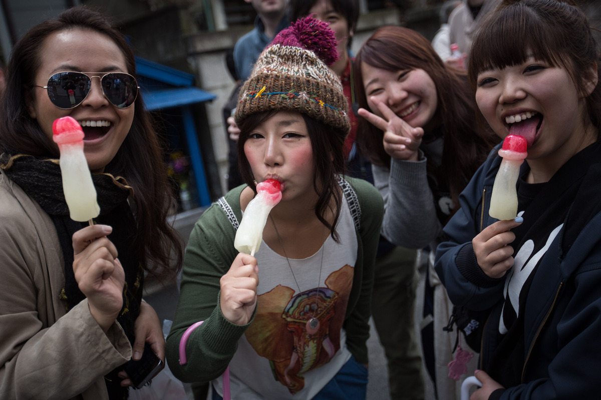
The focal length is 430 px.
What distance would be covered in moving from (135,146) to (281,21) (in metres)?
2.36

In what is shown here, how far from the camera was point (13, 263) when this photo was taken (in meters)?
1.37

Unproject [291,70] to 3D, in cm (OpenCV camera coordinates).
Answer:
(-4, -51, 172)

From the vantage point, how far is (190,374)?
1636 millimetres

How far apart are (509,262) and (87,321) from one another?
1.46 metres

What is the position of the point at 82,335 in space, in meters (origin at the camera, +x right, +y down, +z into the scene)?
(-0.68, 0.43, 1.36)

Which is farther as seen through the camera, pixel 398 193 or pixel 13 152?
pixel 398 193

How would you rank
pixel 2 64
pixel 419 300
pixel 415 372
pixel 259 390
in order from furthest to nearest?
pixel 2 64 → pixel 419 300 → pixel 415 372 → pixel 259 390

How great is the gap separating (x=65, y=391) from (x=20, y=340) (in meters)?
0.21

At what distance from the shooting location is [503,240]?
1.54 m

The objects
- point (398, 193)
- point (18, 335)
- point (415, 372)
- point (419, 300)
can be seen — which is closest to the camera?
point (18, 335)

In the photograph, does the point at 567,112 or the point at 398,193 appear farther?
the point at 398,193

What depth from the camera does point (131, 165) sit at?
1.92 m

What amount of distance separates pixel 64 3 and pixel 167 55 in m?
2.04

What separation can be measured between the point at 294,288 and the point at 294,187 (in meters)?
0.48

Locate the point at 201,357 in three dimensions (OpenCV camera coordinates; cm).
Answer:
(-36, 58, 157)

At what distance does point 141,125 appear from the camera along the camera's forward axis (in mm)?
2023

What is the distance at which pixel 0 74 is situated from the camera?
2.41 m

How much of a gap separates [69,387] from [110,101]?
1016mm

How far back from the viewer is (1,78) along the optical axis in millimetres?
2344

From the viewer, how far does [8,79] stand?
1.63 m

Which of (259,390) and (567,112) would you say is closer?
(567,112)

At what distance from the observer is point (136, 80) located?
1.86 meters
